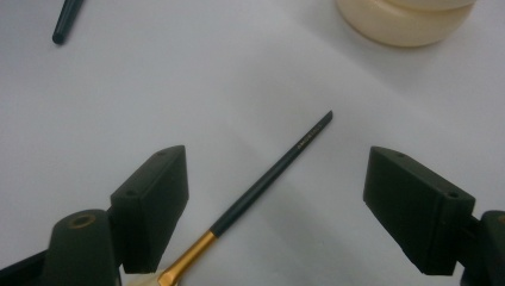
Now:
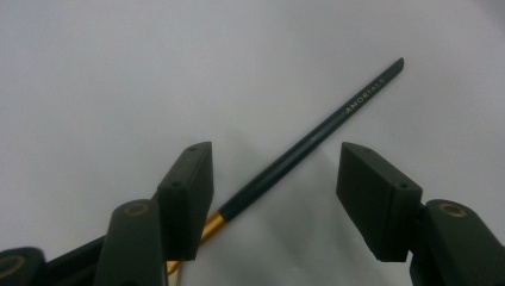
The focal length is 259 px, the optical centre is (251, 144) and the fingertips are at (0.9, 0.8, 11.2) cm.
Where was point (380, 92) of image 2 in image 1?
[319, 133]
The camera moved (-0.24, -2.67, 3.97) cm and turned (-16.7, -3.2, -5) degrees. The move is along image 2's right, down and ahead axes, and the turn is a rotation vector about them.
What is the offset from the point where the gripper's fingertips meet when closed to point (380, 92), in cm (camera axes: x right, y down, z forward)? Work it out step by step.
Same point in image 1: (319, 133)
Lens distortion: small
Without the rotation = (319, 133) rotated by (16.7, 3.2, 5) degrees = (343, 61)
Disparity in x = 343 − 380 = -37 px
Pixels from centre = 343 − 251 = 92 px
Depth = (focal length × move right − pixels from centre × move ahead) ÷ disparity = (259 × (-0.24) − 92 × 3.97) ÷ (-37) = (-62.16 − 365.24) ÷ (-37) = -427.4 ÷ (-37) = 11.6 cm
Right of the camera = (x − centre x) × depth ÷ focal length = (380 − 251) × 11.6 ÷ 259 = 5.8 cm
Down from the camera = (y − centre y) × depth ÷ focal length = (92 − 144) × 11.6 ÷ 259 = -2.3 cm
Offset = (right, down, depth) − fingertips = (5.8, -2.3, 11.6) − (0.9, 0.8, 11.2) = (4.9, -3.1, 0.4) cm
Would the fingertips close on that exact spot? no
